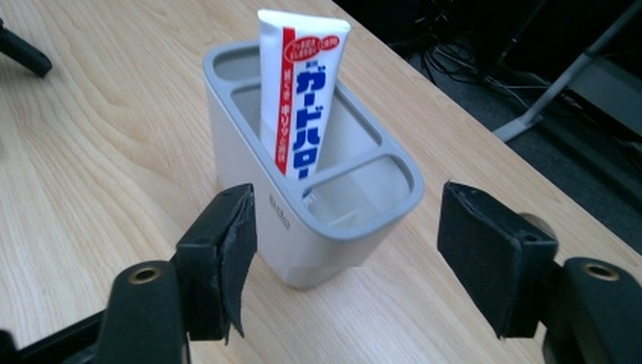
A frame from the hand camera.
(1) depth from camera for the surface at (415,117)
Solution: About 15.4 in.
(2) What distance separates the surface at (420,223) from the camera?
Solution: About 12.0 in.
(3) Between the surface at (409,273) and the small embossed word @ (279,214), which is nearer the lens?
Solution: The small embossed word @ (279,214).
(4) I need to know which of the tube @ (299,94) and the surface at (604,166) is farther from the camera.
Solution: The surface at (604,166).
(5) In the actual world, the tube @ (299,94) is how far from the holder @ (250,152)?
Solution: About 1.7 in.
